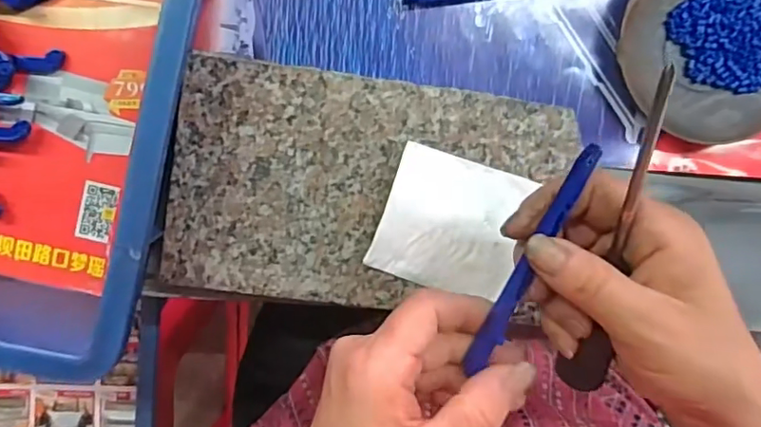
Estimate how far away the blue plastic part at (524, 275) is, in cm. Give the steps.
Endpoints: (599, 145), (468, 376)
True size ~ 11.7 cm
Apparent size = sqrt((599 - 468)**2 + (376 - 145)**2) = 266 px
Focal length ~ 530 px
Depth = focal length * true size / apparent size = 530 * 11.7 / 266 = 23.3 cm
